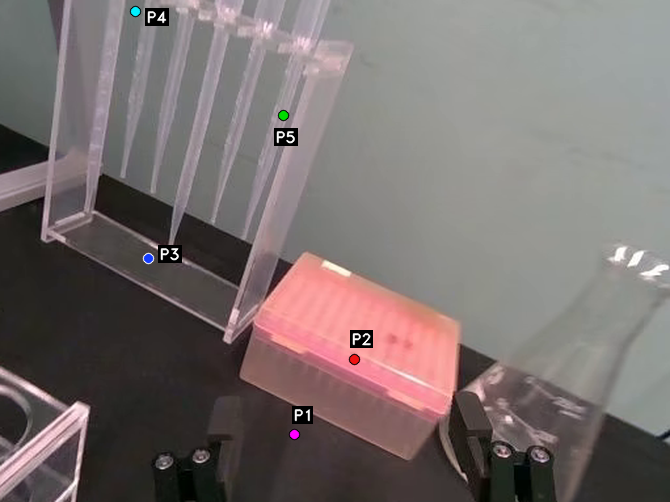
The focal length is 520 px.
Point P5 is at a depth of 29.1 centimeters.
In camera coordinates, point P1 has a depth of 28.7 centimeters.
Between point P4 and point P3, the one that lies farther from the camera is point P4.
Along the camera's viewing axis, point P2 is 28.0 centimeters out.
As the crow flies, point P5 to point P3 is 15.3 centimeters.
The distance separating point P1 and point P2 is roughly 5.5 centimeters.
